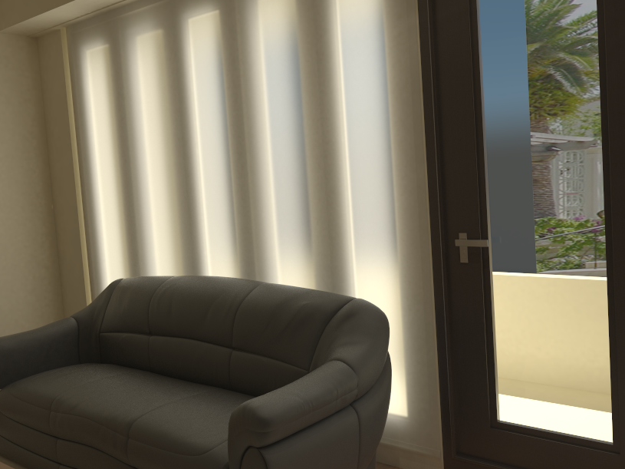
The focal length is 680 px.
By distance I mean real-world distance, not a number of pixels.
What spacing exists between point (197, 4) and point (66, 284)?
2.48 meters

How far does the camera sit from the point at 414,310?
123 inches

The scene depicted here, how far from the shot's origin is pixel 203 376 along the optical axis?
3.47 meters

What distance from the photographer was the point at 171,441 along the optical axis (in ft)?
8.97

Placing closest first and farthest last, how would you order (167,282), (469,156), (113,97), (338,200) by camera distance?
1. (469,156)
2. (338,200)
3. (167,282)
4. (113,97)

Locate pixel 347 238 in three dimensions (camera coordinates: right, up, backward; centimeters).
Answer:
(17, -2, -334)

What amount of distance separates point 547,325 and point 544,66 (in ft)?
3.44

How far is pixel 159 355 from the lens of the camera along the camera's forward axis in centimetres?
370

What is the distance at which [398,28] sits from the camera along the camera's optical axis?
3.01 m

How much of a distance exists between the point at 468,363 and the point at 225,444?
3.69 feet

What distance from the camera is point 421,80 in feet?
9.80

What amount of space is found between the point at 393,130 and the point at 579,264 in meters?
1.00

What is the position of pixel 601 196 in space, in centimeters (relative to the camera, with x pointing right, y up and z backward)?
(111, 14, -259)

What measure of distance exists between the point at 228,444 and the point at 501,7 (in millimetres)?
2030

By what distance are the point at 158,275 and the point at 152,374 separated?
0.91 meters

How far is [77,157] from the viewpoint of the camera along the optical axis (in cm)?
498

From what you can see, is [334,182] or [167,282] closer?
[334,182]

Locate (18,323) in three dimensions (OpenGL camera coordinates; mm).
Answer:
(-2151, -649, -5020)

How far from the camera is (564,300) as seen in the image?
2.73 m

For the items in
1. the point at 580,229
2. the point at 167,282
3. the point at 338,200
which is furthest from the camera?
the point at 167,282

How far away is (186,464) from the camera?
265 centimetres

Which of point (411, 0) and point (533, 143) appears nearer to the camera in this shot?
point (533, 143)

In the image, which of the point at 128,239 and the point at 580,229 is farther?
the point at 128,239
